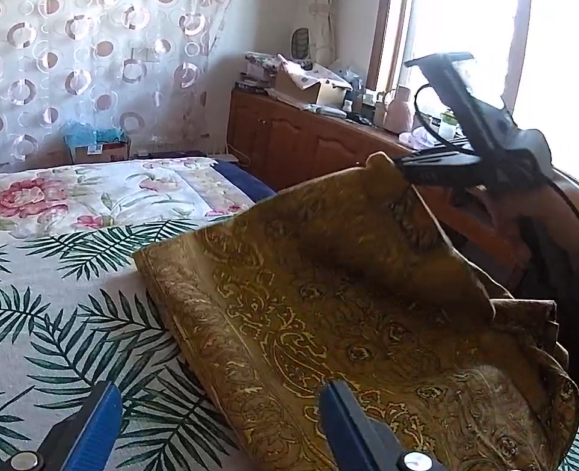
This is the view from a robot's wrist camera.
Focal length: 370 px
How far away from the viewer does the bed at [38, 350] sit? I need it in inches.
roughly 7.9 inches
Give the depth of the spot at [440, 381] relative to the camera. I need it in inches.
roughly 9.4 inches
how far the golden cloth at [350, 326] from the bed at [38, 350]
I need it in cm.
roughly 23.0 centimetres
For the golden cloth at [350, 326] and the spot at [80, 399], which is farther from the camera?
the golden cloth at [350, 326]
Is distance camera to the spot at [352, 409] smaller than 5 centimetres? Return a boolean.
false
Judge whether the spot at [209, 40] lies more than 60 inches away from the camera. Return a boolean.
true
